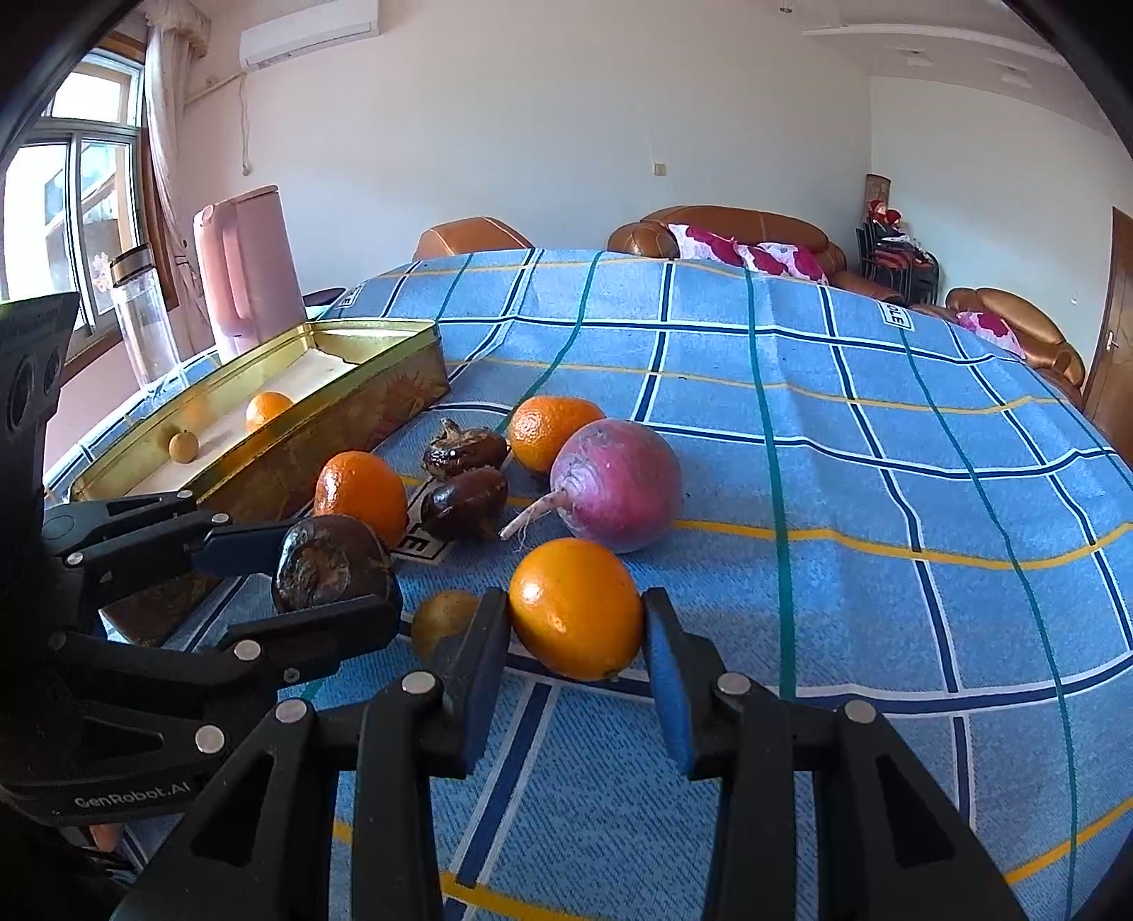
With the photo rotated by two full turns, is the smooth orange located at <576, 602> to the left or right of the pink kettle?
Right.
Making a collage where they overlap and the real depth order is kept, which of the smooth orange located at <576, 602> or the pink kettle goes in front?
The smooth orange.
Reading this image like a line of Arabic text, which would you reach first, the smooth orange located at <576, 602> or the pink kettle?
The smooth orange.
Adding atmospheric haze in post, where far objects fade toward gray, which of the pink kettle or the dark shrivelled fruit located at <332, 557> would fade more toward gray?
The pink kettle.
